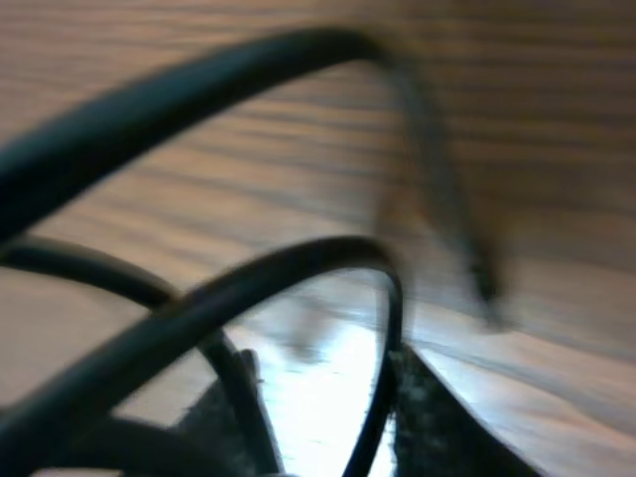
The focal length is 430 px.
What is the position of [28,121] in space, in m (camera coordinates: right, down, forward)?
(-0.120, -0.049, 0.175)

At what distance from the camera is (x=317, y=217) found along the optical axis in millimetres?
143

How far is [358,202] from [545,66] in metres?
0.064

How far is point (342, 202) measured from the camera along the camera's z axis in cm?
13.9

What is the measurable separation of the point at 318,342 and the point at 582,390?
8.1cm

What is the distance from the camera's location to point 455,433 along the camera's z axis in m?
0.061

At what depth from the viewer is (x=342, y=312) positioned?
0.145 meters

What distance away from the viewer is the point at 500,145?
12.2 cm

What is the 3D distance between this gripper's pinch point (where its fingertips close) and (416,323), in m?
0.054

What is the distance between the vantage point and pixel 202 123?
15.0 centimetres

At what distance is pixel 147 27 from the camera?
0.152 meters

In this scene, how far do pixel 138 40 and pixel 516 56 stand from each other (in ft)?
0.415

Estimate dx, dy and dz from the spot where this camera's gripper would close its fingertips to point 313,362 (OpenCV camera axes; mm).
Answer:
(-1, 9, 56)

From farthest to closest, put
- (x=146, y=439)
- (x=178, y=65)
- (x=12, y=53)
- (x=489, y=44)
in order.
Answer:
(x=12, y=53)
(x=178, y=65)
(x=489, y=44)
(x=146, y=439)

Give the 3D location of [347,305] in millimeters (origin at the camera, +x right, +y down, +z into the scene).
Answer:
(10, 22, 144)

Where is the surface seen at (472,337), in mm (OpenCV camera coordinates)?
(48, 30, 133)

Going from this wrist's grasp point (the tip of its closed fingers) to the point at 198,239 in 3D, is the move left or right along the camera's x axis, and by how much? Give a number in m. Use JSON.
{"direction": "left", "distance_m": 0.043}

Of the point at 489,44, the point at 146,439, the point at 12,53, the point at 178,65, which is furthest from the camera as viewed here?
the point at 12,53

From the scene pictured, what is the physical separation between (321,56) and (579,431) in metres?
0.138

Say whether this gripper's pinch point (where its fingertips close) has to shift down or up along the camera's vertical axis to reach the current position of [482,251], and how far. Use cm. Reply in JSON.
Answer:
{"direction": "up", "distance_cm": 3.1}

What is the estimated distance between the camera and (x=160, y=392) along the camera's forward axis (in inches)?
6.86

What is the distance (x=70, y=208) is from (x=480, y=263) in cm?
15.8

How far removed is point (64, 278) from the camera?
0.182 metres

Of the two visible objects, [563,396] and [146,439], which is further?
[563,396]

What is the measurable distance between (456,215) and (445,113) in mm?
30

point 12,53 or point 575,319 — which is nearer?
point 575,319
